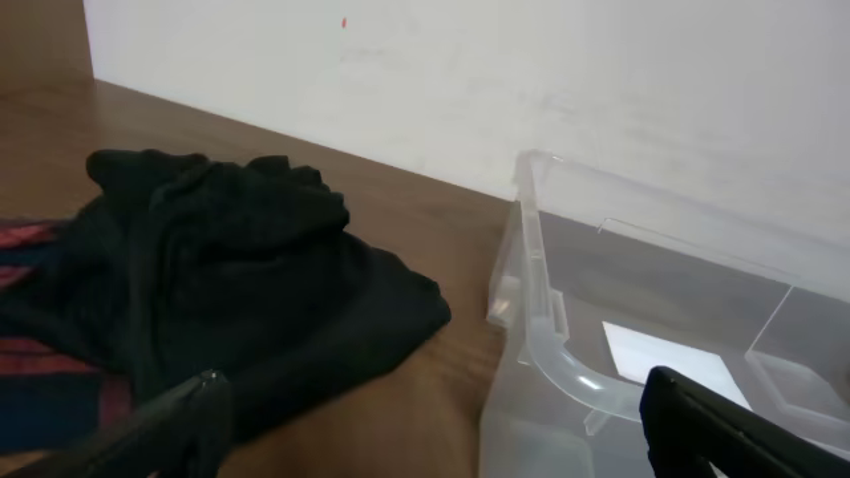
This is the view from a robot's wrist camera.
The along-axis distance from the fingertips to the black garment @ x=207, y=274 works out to 15.7 centimetres.
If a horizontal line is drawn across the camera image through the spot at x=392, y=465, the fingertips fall above it.
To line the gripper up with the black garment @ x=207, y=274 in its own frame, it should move 13.5 centimetres left and 6.3 centimetres down.
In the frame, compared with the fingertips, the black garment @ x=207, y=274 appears higher.
